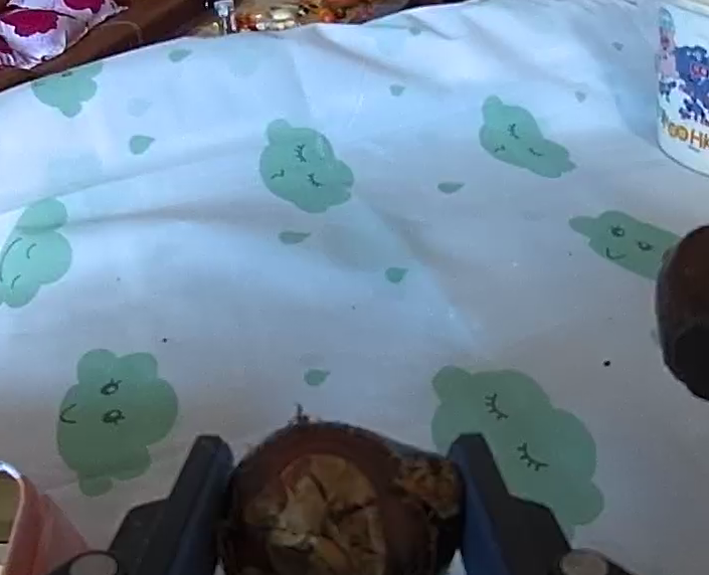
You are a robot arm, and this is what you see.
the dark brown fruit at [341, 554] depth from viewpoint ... 0.09 meters.
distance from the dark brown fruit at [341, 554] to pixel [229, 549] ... 0.02 meters.
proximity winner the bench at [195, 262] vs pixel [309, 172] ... The bench at [195, 262].
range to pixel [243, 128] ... 0.32 meters.
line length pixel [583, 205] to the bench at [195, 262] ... 0.18 meters.
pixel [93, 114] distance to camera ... 0.30 meters.
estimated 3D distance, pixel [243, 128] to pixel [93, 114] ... 0.08 meters.
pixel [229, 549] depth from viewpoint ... 0.10 meters.
